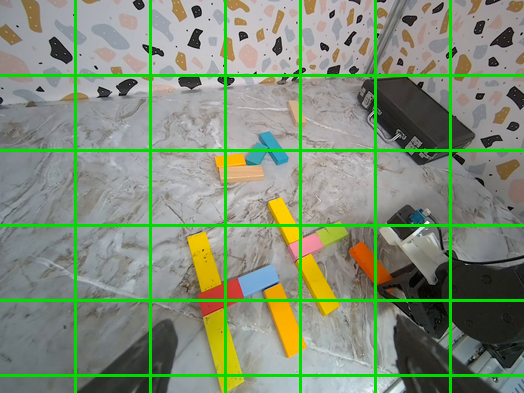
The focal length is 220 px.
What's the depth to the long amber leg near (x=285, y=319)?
about 322 mm
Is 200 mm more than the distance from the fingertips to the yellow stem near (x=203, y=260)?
no
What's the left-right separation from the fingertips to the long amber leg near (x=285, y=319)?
2 mm right
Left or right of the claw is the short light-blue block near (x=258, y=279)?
left
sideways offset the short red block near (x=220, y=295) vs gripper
93 mm left
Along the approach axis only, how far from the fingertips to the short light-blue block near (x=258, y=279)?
about 196 mm
